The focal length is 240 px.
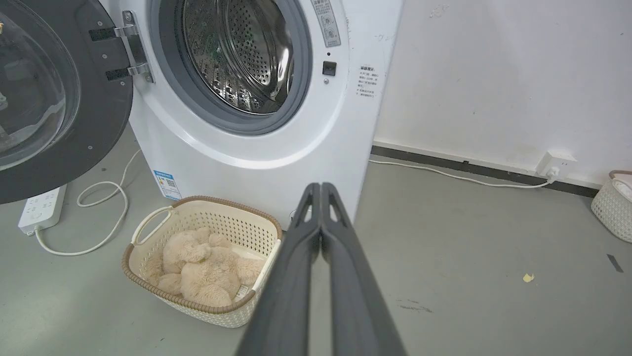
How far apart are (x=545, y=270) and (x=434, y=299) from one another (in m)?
0.362

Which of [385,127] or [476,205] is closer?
[476,205]

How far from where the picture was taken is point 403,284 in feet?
2.044

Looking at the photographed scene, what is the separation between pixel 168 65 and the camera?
0.501 m

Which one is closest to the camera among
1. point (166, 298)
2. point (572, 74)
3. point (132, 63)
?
point (166, 298)

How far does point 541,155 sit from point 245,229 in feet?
3.527

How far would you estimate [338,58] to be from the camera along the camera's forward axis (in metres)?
0.397

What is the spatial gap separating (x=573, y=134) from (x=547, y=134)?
0.082 meters

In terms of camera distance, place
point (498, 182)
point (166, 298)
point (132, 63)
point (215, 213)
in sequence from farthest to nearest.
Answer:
point (498, 182) → point (215, 213) → point (132, 63) → point (166, 298)

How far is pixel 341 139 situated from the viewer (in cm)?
46.2

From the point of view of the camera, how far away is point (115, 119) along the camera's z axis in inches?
19.88

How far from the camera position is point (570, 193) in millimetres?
914

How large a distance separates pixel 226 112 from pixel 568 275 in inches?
40.30

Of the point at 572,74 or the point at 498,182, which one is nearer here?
the point at 572,74

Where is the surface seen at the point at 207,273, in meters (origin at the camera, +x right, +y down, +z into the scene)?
(-0.227, 0.206, 0.504)

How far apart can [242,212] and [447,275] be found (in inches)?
22.35

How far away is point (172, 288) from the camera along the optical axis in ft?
1.687

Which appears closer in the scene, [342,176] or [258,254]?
[342,176]

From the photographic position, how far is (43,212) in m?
0.710

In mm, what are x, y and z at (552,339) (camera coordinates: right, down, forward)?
(545, 378, 517)

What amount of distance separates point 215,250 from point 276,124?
1.023 ft

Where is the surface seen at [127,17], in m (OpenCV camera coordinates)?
(-0.369, -0.311, 0.458)

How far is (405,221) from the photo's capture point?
0.787 meters
